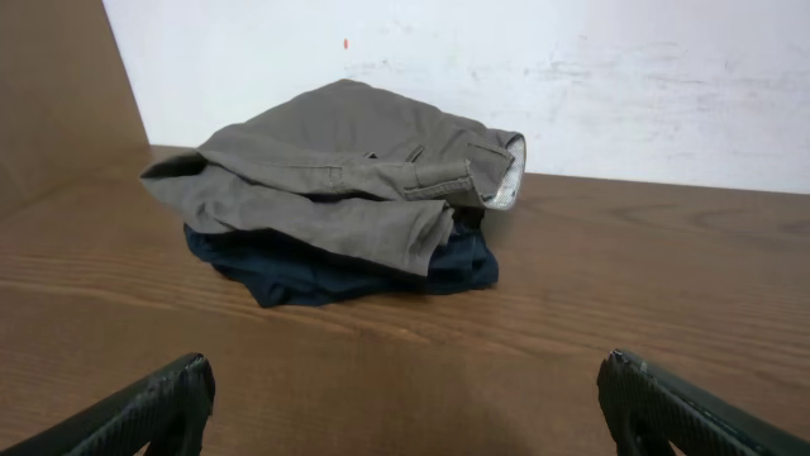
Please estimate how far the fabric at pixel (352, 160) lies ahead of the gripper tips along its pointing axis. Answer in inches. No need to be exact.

approximately 9 in

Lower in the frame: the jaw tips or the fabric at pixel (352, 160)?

the jaw tips

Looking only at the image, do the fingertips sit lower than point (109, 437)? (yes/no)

no

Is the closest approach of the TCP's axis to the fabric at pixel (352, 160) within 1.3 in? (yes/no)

no

